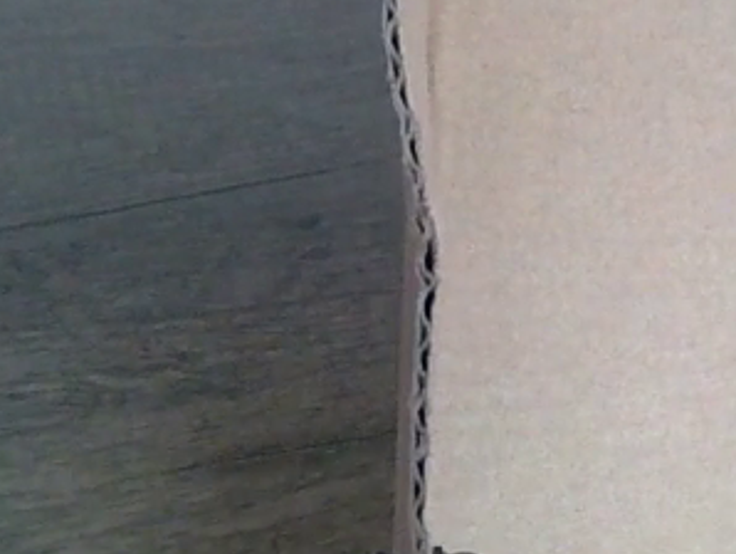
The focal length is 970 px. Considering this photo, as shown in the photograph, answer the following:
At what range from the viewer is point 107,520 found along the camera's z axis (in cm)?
23.0

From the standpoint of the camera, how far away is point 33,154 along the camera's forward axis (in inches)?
9.90

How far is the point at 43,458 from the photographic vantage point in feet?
0.754

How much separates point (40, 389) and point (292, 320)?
0.066 meters

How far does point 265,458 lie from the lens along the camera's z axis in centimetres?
24.8

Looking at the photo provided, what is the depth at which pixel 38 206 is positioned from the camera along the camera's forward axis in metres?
0.248

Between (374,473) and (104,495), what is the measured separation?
0.225 feet

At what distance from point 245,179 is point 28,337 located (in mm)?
72

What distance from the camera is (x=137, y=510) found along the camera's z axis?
0.233 metres

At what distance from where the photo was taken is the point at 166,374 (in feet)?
0.807

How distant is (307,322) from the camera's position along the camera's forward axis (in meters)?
0.263

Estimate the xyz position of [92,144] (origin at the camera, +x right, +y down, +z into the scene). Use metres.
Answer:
(-0.073, -0.035, 0.258)

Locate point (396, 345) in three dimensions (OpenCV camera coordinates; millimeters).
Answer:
(8, 19, 270)

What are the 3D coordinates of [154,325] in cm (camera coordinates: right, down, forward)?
(-5.4, 1.2, 24.9)

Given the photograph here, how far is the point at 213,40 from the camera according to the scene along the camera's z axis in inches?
11.05
